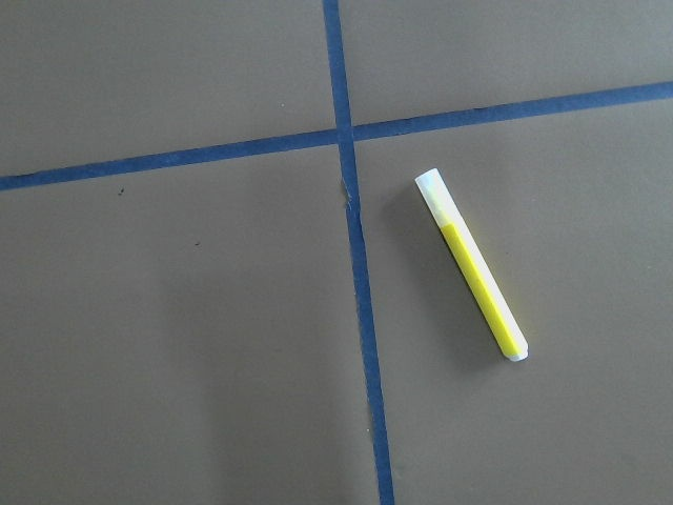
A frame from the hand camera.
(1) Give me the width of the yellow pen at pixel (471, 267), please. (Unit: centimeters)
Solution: 1.6 cm
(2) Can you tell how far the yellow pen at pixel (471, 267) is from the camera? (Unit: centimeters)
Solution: 30.7 cm
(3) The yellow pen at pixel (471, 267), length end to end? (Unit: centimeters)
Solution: 13.2 cm
